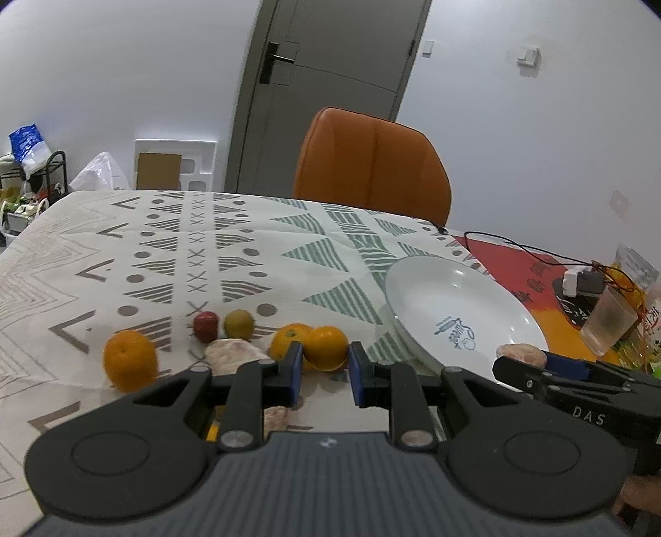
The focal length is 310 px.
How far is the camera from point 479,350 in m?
0.30

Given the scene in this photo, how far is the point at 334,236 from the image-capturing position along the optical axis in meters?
0.42

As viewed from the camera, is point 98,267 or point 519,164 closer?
point 98,267

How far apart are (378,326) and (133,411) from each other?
0.25 m

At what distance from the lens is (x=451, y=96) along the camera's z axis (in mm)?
1172

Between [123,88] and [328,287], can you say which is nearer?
[328,287]

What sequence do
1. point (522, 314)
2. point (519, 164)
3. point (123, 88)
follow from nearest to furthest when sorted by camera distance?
1. point (522, 314)
2. point (519, 164)
3. point (123, 88)

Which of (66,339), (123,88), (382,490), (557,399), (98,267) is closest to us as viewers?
(382,490)

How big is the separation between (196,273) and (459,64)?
4.807 ft

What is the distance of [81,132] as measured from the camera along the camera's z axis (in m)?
1.13

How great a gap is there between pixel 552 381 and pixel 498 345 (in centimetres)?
18.0

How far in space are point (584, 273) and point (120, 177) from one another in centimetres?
183.8

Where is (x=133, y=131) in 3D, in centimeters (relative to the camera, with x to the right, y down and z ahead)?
(-102.1, -76.2, 124.9)

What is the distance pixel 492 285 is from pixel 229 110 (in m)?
1.51

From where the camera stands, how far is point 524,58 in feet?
2.38

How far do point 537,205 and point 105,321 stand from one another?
3.629 feet

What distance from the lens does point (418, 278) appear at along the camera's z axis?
35.1 centimetres

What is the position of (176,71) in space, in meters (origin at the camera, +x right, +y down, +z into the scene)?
(-0.756, -1.022, 1.149)

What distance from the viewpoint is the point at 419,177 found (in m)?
0.82

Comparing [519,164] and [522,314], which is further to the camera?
[519,164]

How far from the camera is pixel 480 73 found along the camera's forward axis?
0.98 metres

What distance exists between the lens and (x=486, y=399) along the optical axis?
79 millimetres

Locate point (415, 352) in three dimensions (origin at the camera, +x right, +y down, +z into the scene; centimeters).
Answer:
(7.5, 6.5, 25.0)
